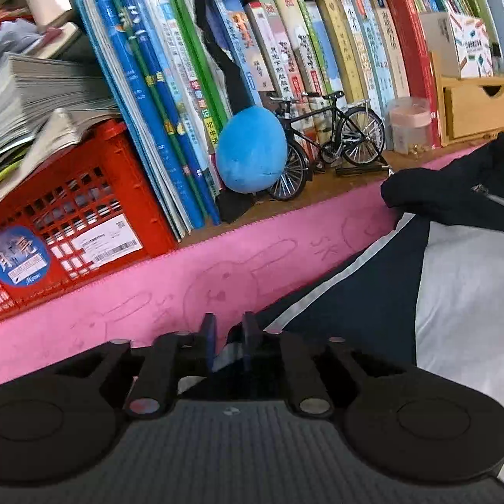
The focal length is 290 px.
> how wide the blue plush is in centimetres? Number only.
6.1
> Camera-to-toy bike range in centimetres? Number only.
27.3
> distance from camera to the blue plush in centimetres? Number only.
22.8
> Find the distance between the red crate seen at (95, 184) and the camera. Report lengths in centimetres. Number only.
23.9
